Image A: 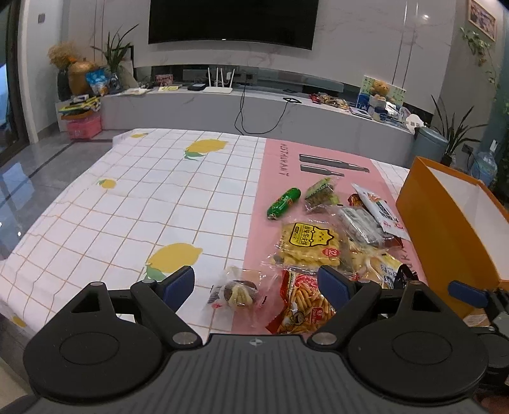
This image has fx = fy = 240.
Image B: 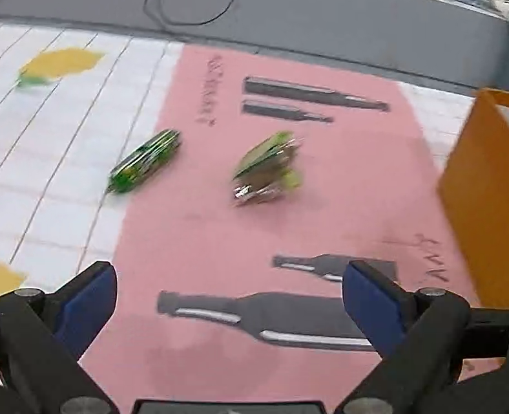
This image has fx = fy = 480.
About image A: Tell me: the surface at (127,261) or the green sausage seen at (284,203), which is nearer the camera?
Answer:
the surface at (127,261)
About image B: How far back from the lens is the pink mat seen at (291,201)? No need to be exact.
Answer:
16 inches
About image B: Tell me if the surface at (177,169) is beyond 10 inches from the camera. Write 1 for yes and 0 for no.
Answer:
1
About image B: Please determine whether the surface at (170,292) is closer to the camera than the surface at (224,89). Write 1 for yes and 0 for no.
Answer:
1
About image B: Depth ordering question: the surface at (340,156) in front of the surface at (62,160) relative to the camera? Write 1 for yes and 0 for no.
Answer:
0
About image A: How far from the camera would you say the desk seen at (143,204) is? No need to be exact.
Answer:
14 inches
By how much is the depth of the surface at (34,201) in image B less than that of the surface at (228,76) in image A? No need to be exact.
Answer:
45 inches
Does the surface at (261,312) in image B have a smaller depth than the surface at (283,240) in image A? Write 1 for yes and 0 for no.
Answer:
0
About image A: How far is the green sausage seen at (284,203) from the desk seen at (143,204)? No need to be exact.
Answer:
9 inches
